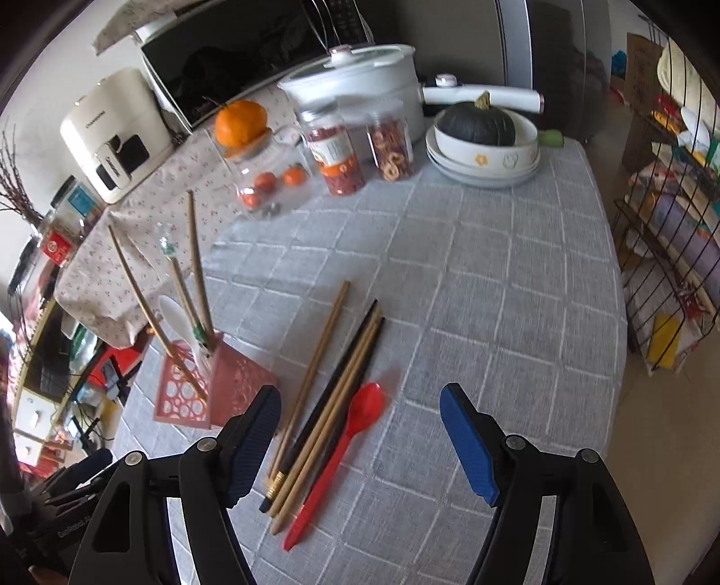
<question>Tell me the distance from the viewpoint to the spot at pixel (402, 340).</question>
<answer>26.0 cm, roughly.</answer>
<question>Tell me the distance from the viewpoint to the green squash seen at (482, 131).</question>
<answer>25.3 cm, roughly.</answer>
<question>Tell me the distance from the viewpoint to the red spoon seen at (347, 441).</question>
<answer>22.3 cm, roughly.</answer>
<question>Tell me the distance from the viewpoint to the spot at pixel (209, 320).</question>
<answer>17.5 cm, roughly.</answer>
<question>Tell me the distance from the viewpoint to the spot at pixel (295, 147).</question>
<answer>37.7 cm, roughly.</answer>
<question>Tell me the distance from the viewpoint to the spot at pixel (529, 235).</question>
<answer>27.4 cm, roughly.</answer>
